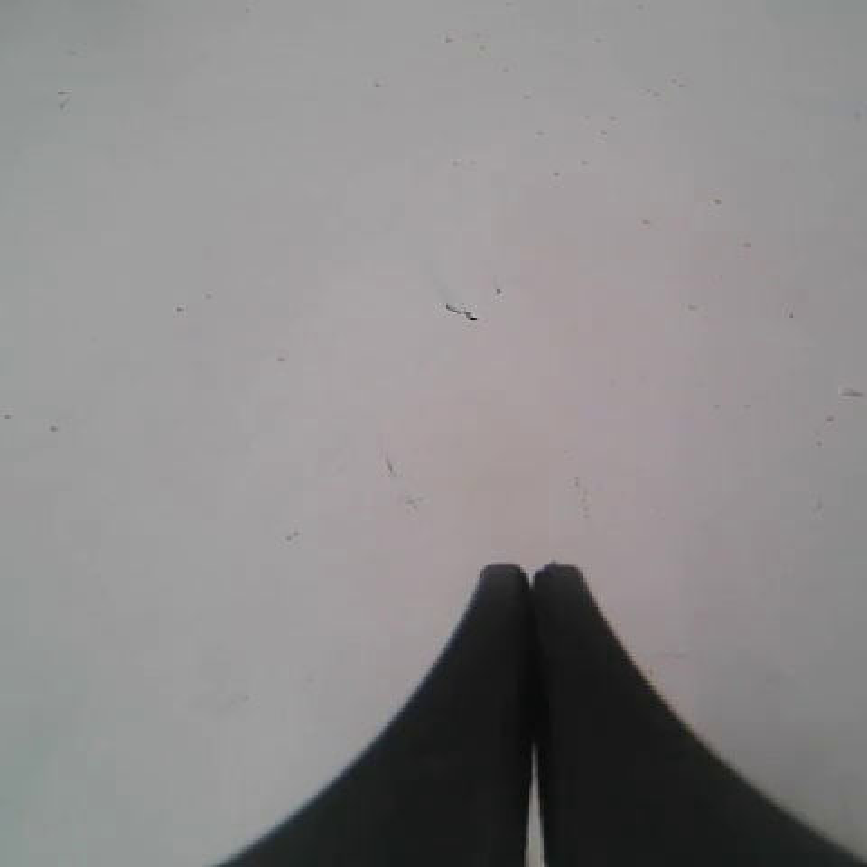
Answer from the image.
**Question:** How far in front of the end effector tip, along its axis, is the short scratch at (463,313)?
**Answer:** That'd be 20.7 cm.

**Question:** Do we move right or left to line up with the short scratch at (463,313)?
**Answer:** I'm going with left.

